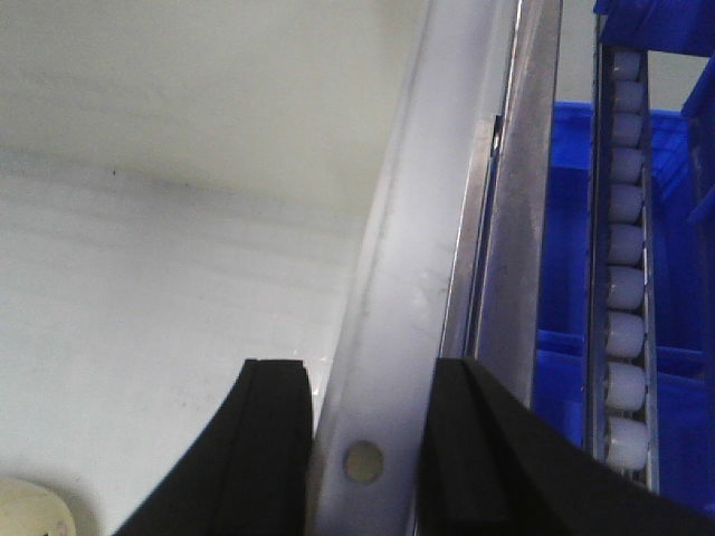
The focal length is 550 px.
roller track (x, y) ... (627, 292)
